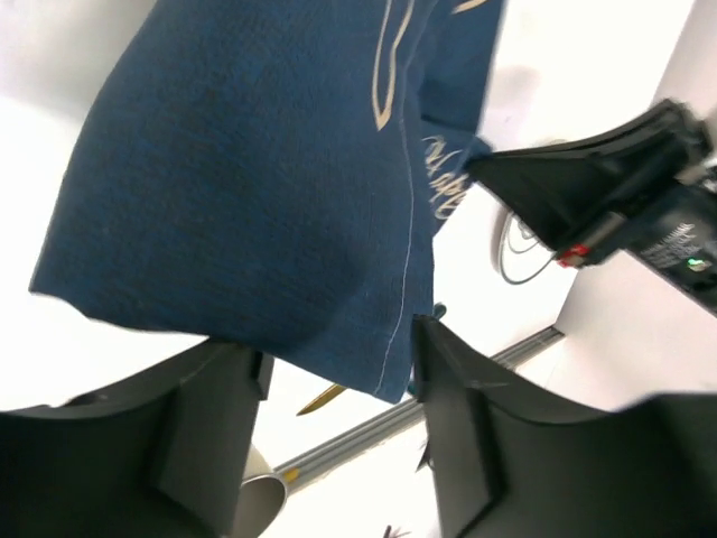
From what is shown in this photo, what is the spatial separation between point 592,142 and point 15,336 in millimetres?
343

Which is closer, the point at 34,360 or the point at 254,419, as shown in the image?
the point at 254,419

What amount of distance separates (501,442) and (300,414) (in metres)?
0.378

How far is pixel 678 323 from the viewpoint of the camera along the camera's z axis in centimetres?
71.0

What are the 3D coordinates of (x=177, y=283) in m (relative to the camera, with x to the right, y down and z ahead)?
(-0.046, 0.002, 0.111)

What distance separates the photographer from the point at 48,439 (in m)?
0.047

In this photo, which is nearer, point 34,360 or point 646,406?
point 646,406

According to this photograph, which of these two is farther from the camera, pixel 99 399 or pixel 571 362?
pixel 571 362

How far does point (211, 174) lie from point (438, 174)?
0.713 ft

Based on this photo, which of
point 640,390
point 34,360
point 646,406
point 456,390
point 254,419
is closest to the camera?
point 646,406

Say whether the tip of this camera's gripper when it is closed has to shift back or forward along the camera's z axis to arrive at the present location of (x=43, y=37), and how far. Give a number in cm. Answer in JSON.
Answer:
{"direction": "forward", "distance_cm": 2.9}

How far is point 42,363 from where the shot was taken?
0.237 meters

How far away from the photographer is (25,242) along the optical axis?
8.14 inches

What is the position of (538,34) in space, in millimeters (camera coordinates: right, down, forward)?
(157, -209, 380)

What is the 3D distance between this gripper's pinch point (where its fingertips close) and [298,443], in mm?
329

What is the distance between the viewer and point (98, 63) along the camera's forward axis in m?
0.193

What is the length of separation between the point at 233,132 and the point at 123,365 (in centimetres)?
21.4

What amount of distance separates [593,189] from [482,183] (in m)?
0.070

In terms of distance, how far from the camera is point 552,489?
0.053 m

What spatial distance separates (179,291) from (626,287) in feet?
2.705

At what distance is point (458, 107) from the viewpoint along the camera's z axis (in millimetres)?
326

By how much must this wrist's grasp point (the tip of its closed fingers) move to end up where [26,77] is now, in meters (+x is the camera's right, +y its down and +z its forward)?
(-0.132, -0.097, 0.031)

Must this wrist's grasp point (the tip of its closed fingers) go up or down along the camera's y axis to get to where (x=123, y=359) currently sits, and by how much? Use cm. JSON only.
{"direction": "down", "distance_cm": 3.6}

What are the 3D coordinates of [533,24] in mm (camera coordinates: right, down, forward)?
(149, -212, 371)

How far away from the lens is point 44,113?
0.621ft

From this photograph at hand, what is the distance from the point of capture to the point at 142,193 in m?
0.107

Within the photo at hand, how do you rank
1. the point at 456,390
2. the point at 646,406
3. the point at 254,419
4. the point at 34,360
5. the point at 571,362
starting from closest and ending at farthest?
the point at 646,406 → the point at 456,390 → the point at 254,419 → the point at 34,360 → the point at 571,362
